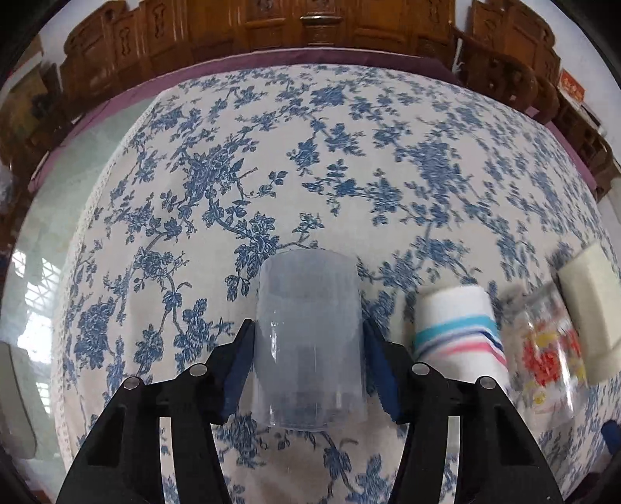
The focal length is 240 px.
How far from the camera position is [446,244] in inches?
6.86

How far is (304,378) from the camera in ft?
0.296

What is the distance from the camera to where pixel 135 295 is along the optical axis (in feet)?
0.522

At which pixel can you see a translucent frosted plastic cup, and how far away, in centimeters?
(308, 341), 9.8 centimeters

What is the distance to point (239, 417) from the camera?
0.127 m

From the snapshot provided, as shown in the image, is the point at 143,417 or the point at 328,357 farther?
the point at 328,357

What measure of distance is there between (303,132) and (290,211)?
0.356ft

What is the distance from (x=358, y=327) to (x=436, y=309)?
4.6 cm

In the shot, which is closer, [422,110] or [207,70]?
[422,110]

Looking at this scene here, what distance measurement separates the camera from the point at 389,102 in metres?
0.263

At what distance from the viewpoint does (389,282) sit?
0.162 metres

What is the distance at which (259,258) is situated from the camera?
17.1cm

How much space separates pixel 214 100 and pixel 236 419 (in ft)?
1.275

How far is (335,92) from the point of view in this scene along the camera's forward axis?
271 millimetres

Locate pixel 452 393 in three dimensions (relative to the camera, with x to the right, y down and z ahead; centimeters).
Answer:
(4.8, 4.4, 6.1)

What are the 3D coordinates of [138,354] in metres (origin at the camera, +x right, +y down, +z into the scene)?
(-0.133, 0.070, 0.140)

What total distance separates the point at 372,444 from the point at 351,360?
0.081 m

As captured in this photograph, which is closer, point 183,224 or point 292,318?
point 292,318
